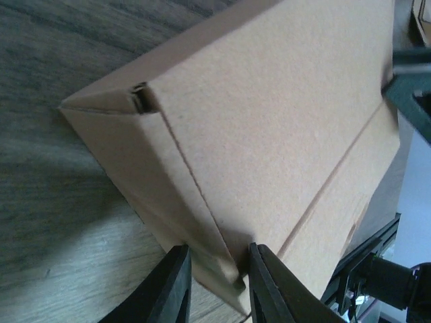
<question>3 centimetres forward along the gripper axis — would that still leave it short of the box seen at (269, 121)? (Y/N)</question>
<answer>N</answer>
<question>In the image seen by the wrist camera, must the arm shift upward or downward to aim at the box seen at (269, 121)?</question>
<answer>Camera frame says up.</answer>
<question>If you want to line up with the box seen at (269, 121), is it a left or a right move?</question>
<answer>Right, no doubt.</answer>
